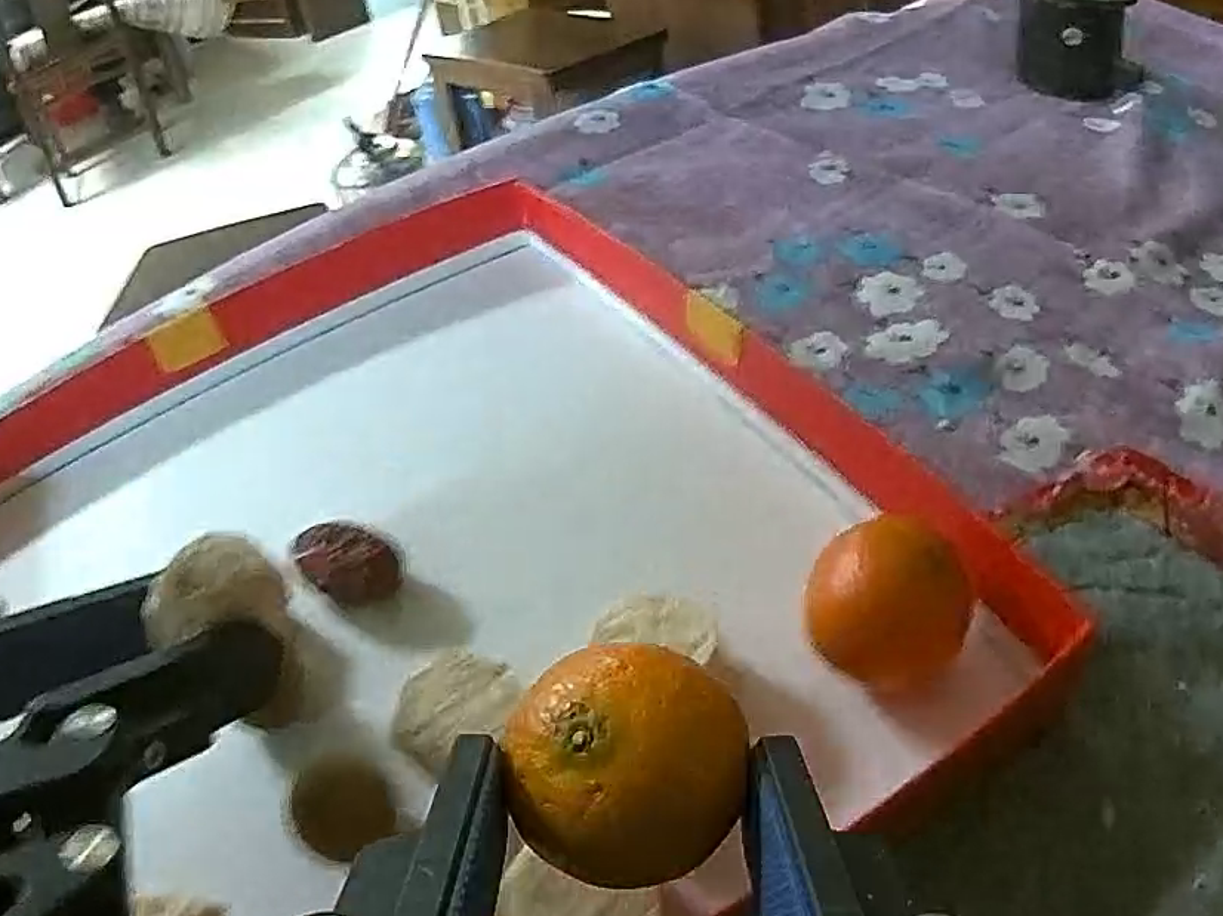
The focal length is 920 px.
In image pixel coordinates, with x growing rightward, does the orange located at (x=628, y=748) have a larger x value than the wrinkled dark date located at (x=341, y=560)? yes
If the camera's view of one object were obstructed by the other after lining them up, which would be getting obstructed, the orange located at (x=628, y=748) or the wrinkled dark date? the wrinkled dark date
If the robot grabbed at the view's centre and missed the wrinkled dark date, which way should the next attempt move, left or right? left
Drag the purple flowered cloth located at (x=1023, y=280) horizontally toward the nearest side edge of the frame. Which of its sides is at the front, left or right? right
